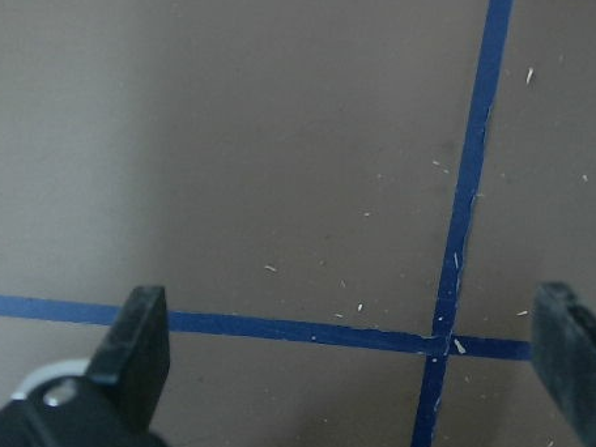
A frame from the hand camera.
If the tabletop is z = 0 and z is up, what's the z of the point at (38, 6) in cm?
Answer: It's 0.0cm up.
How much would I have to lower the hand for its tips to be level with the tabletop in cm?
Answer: I'd estimate 10.8cm.
